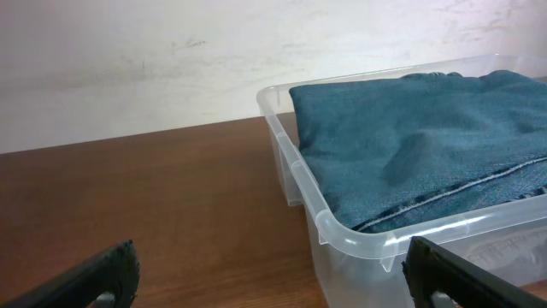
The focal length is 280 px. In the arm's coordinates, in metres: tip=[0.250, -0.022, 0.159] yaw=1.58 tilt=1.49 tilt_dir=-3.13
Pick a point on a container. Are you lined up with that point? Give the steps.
Container: pixel (511, 252)
Where the gripper would land if lowered straight down: below the image
Offset right in the image ≈ 0.170 m
Offset up in the image ≈ 0.074 m
Image right, in the arm's axes = (cos(yaw), sin(yaw)) = (cos(1.58), sin(1.58)) = (-0.009, 1.000)
Image up, in the arm's axes = (-sin(yaw), cos(yaw)) = (-1.000, -0.009)
Move = offset right × image right + offset up × image up = 0.170 × (-0.009, 1.000) + 0.074 × (-1.000, -0.009) = (-0.076, 0.169) m
Goal = tip + move = (0.250, -0.022) + (-0.076, 0.169) = (0.174, 0.147) m
Distance to move = √((-0.076)² + 0.169²) = 0.185 m
Lined up (within 0.02 m)? 0.185 ≥ 0.02, so no
